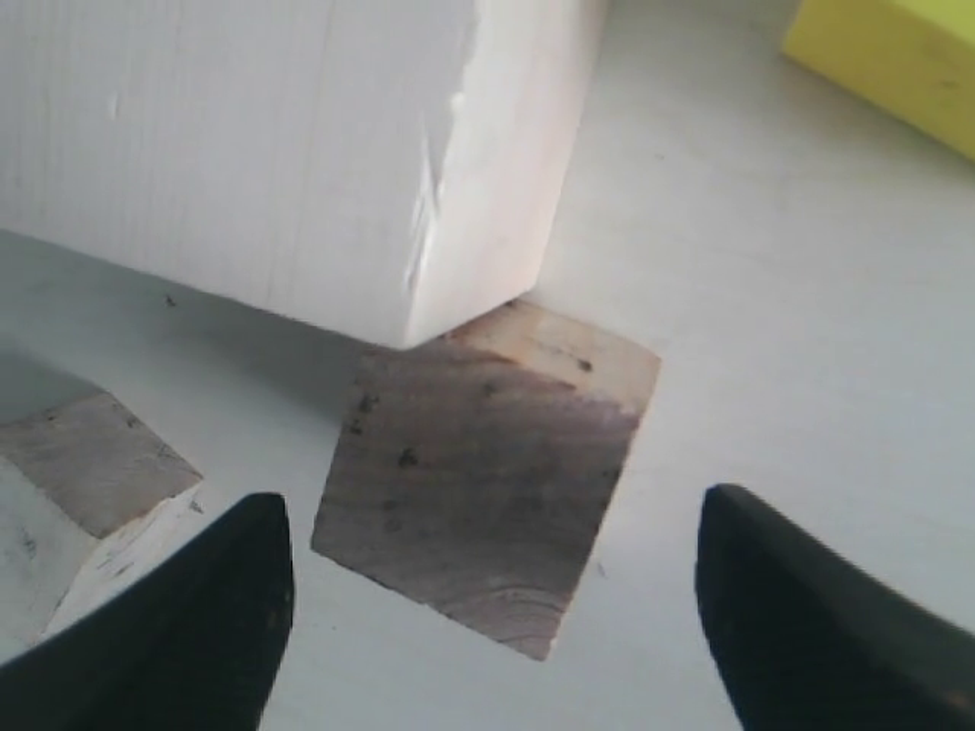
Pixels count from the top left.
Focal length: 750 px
* **object width the small wooden cube at pixel x=485, y=440:** 4.7 cm
* **measured distance the small wooden cube at pixel x=485, y=440 to the yellow cube at pixel x=902, y=54:** 8.5 cm
* **the small wooden cube at pixel x=485, y=440 z-depth:** 12.6 cm
